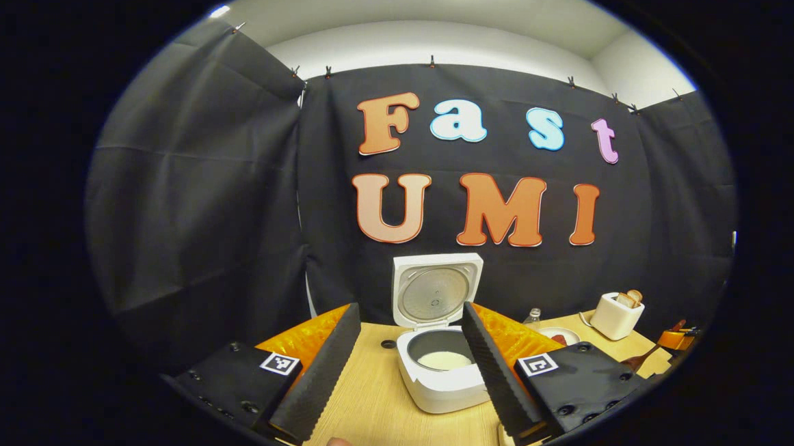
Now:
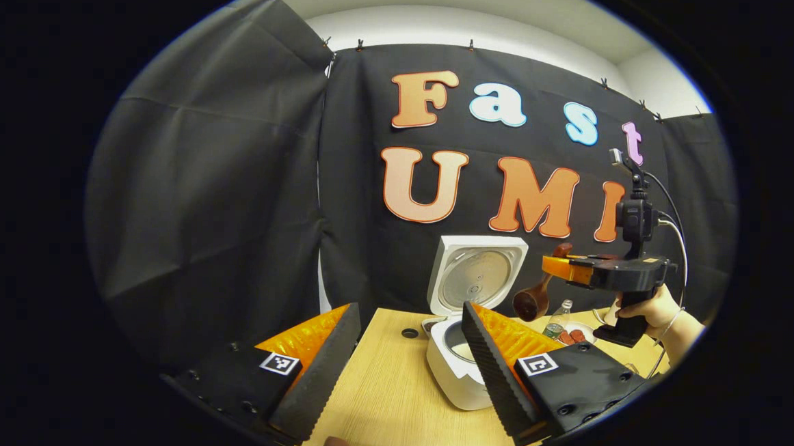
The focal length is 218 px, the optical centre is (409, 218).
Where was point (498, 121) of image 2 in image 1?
[458, 139]
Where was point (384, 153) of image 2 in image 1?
[355, 180]
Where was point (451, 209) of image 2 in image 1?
[419, 228]
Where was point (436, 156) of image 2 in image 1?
[401, 179]
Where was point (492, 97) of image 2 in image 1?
[452, 114]
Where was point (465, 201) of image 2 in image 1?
[433, 219]
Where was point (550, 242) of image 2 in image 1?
[521, 251]
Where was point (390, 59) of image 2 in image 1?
[356, 84]
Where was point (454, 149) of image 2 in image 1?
[417, 171]
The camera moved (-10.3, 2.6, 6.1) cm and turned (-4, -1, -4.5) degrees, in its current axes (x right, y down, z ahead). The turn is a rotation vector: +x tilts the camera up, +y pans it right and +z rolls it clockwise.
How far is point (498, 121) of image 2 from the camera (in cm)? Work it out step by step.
In image 1: (458, 139)
Lens distortion: too large to triangulate
Depth by eye ≈ 73.3 cm
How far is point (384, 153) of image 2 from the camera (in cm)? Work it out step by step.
In image 1: (355, 180)
Lens distortion: too large to triangulate
Depth by eye ≈ 83.2 cm
